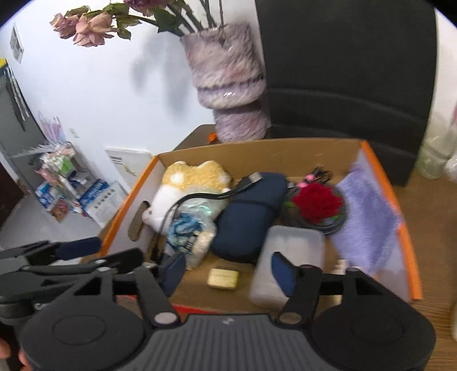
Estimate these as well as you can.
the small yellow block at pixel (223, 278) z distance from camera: 22.7 cm
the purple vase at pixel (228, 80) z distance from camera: 29.5 cm
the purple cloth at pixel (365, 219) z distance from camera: 21.8 cm
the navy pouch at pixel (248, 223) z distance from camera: 24.3 cm
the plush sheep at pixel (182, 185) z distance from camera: 29.3 cm
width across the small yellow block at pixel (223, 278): 2.4 cm
